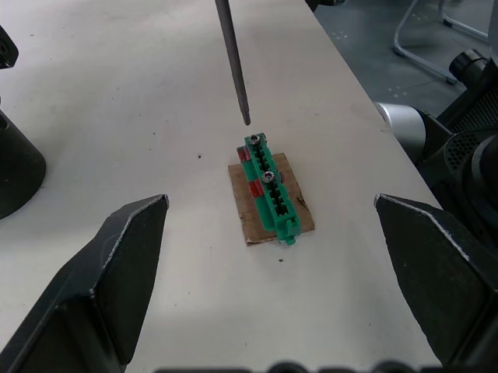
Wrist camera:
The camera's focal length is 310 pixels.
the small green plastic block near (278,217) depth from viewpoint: 0.11 meters
